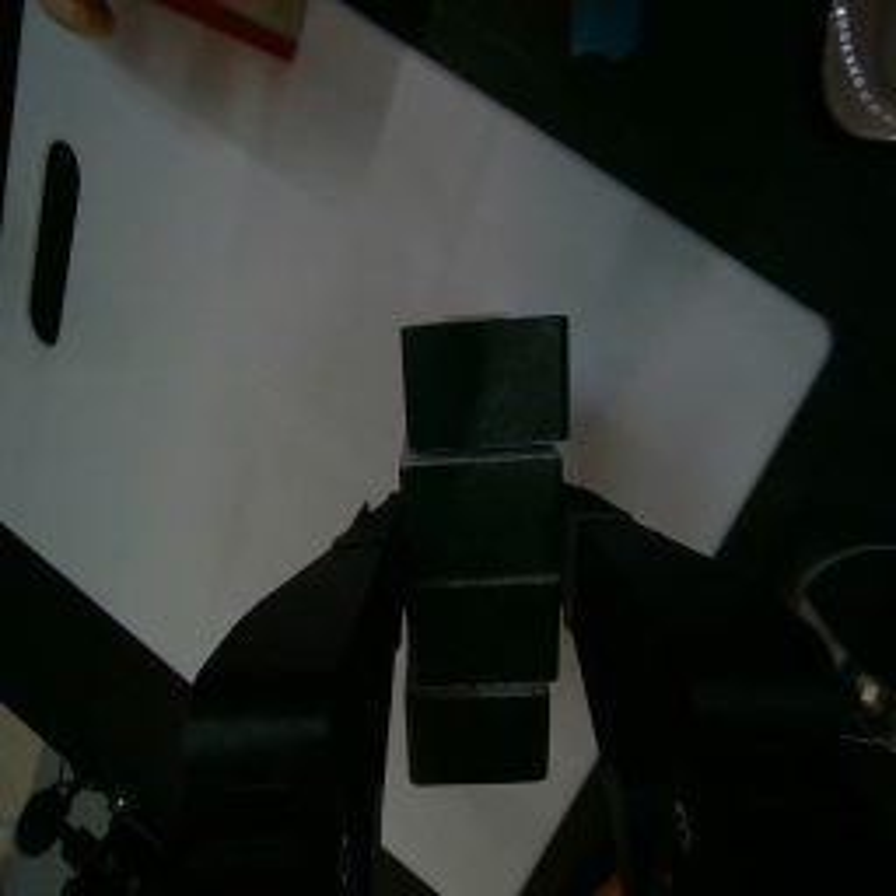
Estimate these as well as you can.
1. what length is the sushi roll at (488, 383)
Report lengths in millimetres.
35
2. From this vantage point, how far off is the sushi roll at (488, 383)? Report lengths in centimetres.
12.0
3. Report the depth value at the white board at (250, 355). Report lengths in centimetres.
26.9
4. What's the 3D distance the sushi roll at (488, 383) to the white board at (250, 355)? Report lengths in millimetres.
185
